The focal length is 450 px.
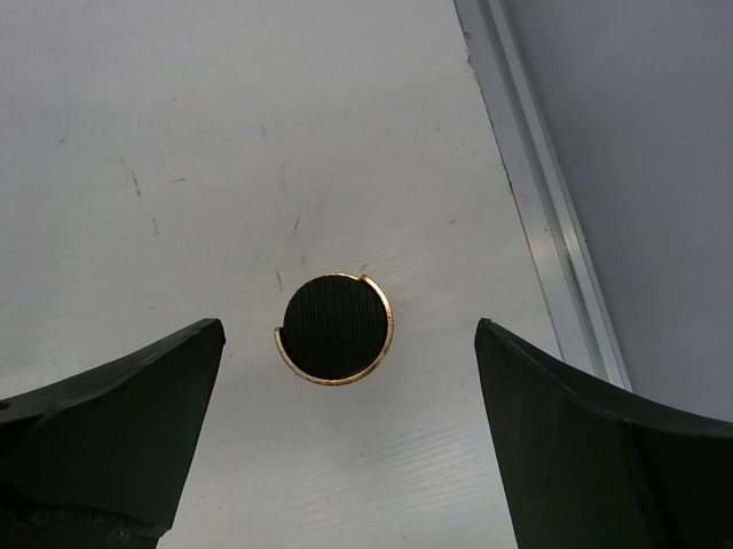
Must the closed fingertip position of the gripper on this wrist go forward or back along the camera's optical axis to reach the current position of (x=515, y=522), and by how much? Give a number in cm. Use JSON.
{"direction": "back", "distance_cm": 3.7}

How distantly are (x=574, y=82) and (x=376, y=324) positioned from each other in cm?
28.0

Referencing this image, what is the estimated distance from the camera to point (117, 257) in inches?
13.20

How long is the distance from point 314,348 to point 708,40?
24.8cm

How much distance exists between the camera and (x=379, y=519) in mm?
318

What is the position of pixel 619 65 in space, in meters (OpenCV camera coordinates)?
(0.162, -0.138, 0.284)

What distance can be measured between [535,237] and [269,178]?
0.209 metres

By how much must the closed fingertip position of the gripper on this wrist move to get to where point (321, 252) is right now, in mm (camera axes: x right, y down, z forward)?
(-28, -38, 187)

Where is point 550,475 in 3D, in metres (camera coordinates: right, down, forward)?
(0.038, 0.040, 0.092)

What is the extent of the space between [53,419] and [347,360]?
0.320 feet

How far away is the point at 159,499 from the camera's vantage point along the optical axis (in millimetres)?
107

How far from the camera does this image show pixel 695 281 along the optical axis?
0.267 m

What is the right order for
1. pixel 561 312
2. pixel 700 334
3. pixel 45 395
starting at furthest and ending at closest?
pixel 561 312, pixel 700 334, pixel 45 395

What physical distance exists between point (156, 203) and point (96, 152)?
0.206 feet

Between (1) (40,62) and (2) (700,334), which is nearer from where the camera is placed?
(2) (700,334)

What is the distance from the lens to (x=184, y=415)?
121mm

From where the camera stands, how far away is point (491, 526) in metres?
0.318

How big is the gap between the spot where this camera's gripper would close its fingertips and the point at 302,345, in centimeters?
2.0

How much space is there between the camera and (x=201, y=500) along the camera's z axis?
1.044 feet

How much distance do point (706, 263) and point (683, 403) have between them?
0.104m

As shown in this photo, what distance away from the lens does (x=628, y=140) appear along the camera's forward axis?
293 mm

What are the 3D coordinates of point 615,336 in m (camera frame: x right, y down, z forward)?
(0.195, 0.044, 0.349)

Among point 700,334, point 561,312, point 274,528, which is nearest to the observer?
point 700,334

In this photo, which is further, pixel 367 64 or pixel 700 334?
pixel 367 64

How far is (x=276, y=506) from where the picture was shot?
0.318 metres

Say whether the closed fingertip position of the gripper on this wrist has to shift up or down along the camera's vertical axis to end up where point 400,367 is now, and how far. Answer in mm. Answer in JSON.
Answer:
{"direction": "down", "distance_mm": 47}

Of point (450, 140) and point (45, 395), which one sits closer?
point (45, 395)
